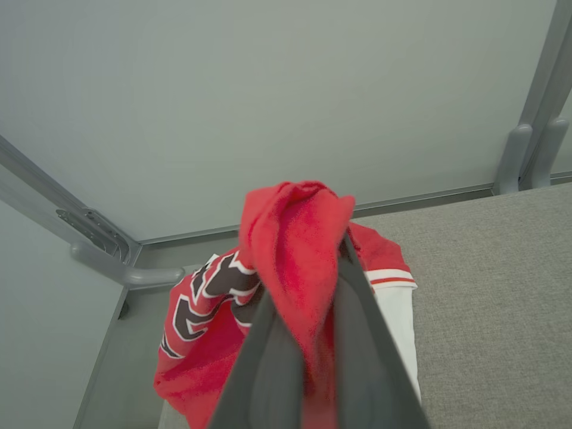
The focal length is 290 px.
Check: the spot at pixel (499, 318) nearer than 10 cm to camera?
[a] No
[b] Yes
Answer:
[a]
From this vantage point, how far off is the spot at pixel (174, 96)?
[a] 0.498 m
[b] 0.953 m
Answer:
[a]
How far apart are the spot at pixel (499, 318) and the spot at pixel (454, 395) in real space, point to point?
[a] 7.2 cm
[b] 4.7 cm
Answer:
[a]
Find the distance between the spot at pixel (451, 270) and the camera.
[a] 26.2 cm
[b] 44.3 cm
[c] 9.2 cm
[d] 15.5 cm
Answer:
[a]
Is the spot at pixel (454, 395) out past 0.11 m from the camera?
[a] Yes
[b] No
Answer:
[a]
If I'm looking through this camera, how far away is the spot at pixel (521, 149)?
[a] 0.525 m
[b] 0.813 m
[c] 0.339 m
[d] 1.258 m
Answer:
[a]
